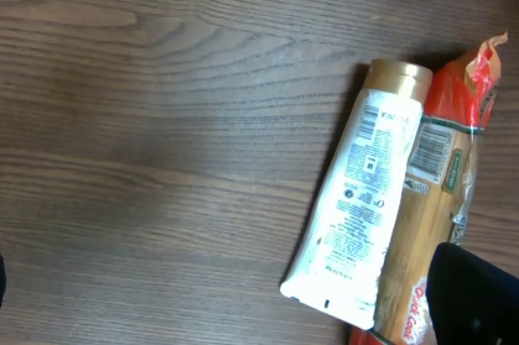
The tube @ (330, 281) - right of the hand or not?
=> yep
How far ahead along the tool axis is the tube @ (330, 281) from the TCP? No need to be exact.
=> 17 cm
